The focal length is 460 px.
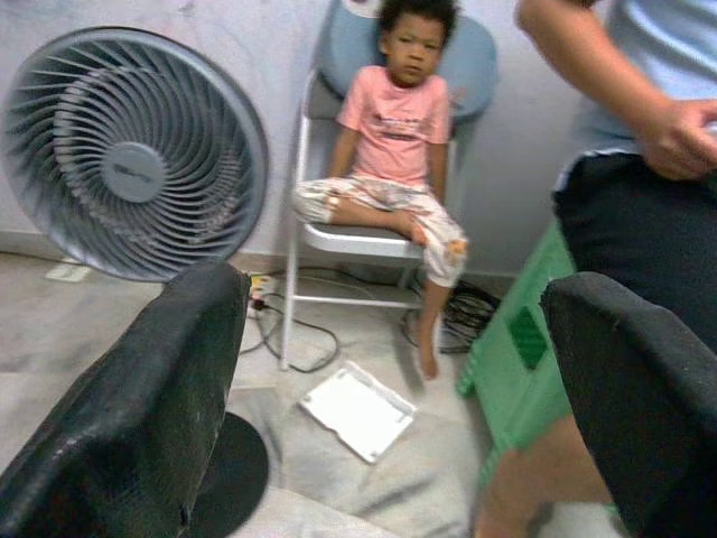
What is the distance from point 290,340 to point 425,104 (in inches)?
27.67

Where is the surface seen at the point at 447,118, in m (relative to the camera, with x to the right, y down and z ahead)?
(0.217, -0.357, 1.116)

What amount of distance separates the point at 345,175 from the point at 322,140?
14.9 cm

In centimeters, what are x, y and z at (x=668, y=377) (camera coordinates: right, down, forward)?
(4.4, 1.6, 6.4)

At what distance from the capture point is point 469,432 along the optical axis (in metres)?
1.085

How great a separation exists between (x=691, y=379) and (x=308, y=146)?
4.071 feet

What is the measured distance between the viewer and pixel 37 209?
489 millimetres

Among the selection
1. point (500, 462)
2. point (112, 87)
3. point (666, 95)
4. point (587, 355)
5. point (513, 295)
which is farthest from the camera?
point (513, 295)

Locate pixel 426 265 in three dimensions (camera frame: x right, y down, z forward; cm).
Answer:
(15.1, 0.5, 102.6)

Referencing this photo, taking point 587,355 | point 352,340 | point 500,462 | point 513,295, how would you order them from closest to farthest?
1. point 587,355
2. point 500,462
3. point 513,295
4. point 352,340

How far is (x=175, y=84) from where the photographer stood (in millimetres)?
459

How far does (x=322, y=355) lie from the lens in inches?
47.64

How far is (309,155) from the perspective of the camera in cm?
125.6

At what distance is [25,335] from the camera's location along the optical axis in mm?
1101

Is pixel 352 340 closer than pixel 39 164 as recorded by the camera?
No

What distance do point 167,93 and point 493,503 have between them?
84.6 cm

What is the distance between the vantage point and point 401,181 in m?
1.126

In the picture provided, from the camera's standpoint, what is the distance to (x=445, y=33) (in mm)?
1024

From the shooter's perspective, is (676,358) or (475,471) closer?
(676,358)

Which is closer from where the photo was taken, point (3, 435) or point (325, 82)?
point (3, 435)

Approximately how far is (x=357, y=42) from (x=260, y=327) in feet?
2.572

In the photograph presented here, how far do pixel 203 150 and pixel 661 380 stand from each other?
1.620ft

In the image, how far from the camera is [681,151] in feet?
1.880
